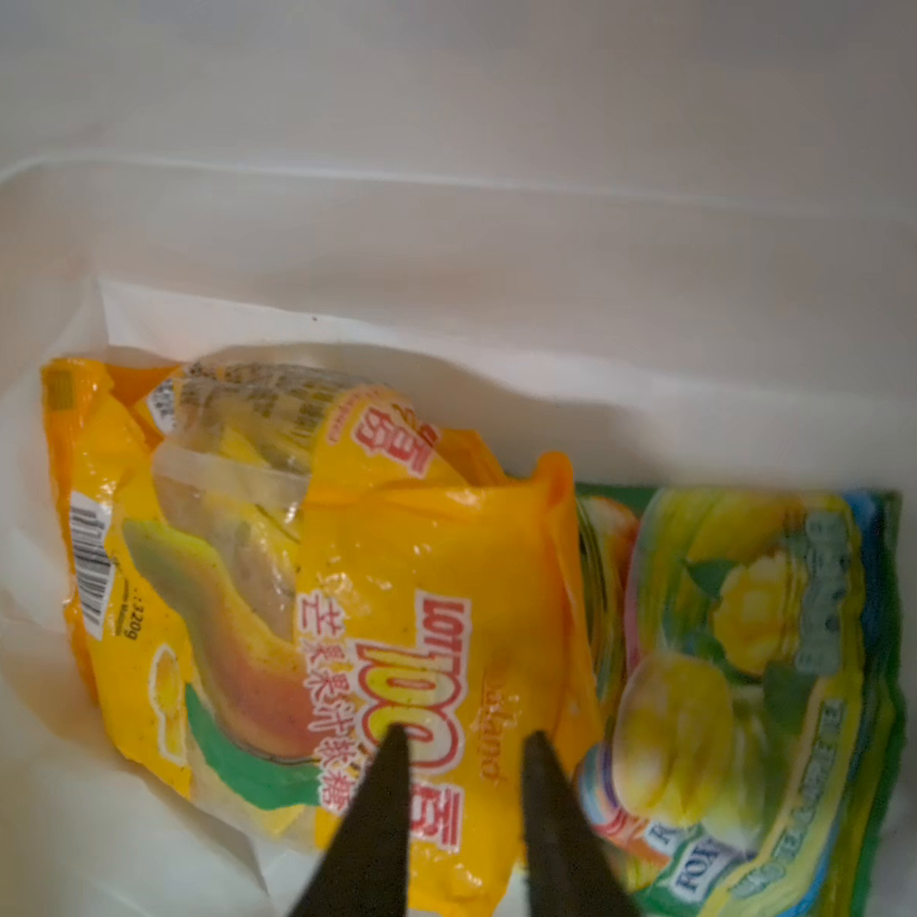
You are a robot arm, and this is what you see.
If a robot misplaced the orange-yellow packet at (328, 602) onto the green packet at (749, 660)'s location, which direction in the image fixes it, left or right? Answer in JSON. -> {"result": "left"}
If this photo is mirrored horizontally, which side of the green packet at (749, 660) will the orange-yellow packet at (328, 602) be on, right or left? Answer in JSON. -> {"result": "right"}
